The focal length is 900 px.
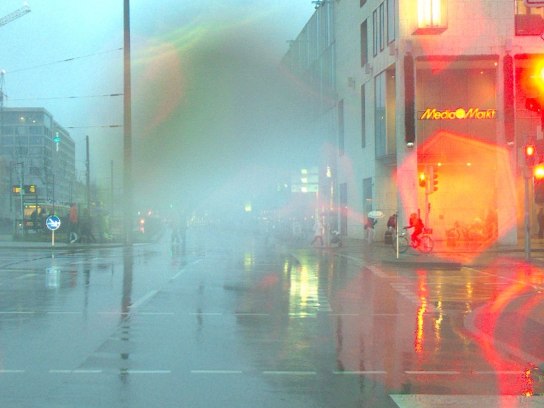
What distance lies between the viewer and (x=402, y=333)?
4612cm

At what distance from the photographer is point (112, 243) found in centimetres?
4599

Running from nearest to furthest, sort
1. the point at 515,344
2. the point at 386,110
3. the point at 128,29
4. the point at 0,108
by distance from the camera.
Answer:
the point at 515,344 < the point at 0,108 < the point at 128,29 < the point at 386,110

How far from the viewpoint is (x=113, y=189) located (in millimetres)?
40036

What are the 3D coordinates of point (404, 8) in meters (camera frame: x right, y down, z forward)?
(1.72, -2.43, 11.77)

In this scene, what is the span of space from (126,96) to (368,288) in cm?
2044

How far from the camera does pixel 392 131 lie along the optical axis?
49.6m

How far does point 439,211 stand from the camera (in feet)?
172

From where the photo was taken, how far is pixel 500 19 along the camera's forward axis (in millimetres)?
11670

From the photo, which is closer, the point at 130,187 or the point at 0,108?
the point at 0,108

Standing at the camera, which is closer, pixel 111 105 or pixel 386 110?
pixel 111 105

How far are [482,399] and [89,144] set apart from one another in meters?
34.1

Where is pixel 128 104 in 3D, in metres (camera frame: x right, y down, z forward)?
(-7.41, -4.91, 46.08)

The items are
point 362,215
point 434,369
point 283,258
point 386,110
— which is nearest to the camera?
point 434,369

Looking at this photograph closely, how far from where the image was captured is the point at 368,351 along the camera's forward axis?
56798 mm

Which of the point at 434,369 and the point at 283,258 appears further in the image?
the point at 283,258

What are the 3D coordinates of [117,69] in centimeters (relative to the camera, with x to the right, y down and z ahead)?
(-689, -571, 3983)

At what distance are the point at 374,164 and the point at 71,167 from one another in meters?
19.5

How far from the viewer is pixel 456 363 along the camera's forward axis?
9260mm

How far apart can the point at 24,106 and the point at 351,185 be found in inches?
969

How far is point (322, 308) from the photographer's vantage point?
2264 inches

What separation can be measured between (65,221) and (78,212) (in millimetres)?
671

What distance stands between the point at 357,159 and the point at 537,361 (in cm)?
4777
